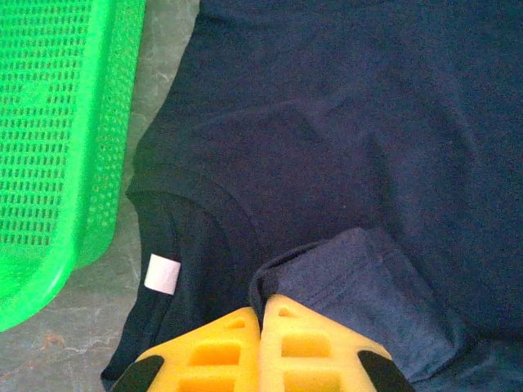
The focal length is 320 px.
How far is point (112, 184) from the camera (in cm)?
25.0
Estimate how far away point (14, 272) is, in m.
0.25
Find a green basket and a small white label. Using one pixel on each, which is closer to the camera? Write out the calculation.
Green basket: at (69, 51), depth ≈ 30.0 cm
Small white label: at (164, 269), depth ≈ 25.2 cm
Compare the depths: 25.2 < 30.0
Closer: small white label
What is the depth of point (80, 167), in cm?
17.1
